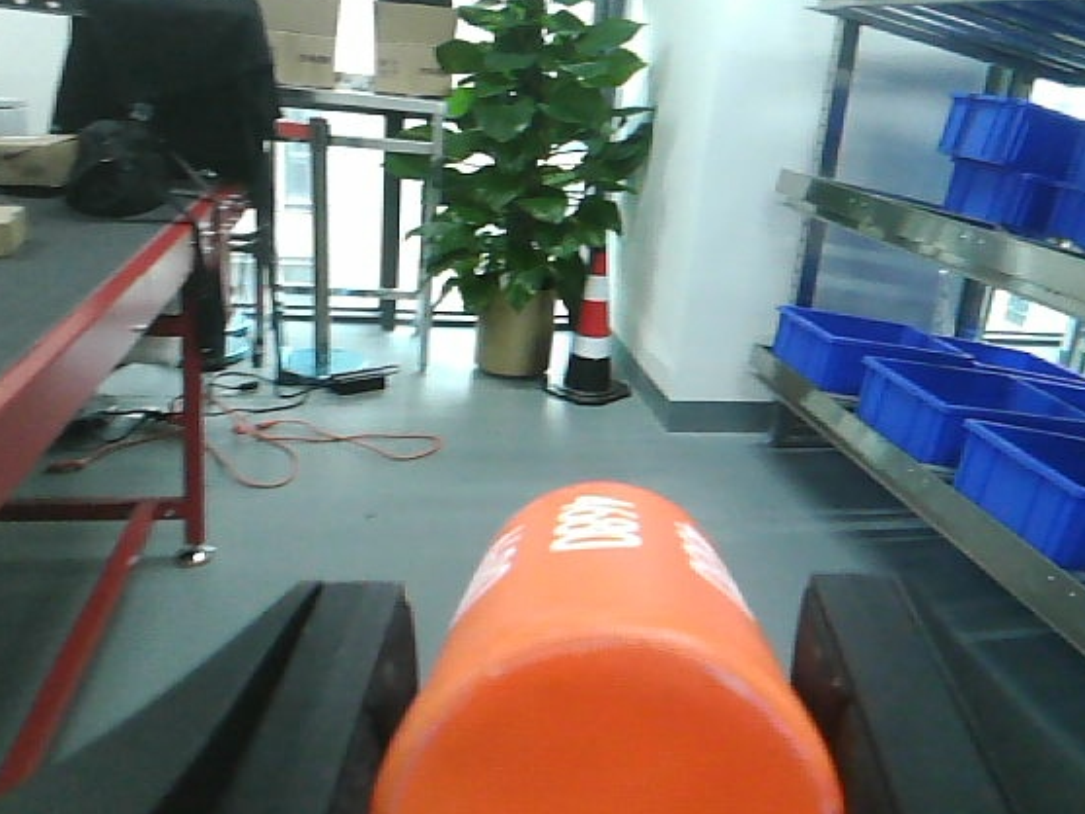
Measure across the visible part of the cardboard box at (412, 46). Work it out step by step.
Real span ≈ 24.3 cm
Opposite edges: (409, 93), (415, 4)
Apparent span = sqrt((415 - 409)^2 + (93 - 4)^2) = 89 px
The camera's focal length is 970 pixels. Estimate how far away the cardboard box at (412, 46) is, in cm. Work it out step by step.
Depth = focal length * real span / apparent span = 970 * 24.3 / 89 = 264.8 cm
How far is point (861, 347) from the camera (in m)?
2.325
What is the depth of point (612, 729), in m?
0.086
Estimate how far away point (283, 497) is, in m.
2.230
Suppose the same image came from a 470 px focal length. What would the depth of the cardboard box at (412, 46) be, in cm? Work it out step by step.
Depth = focal length * real span / apparent span = 470 * 24.3 / 89 = 128.3 cm
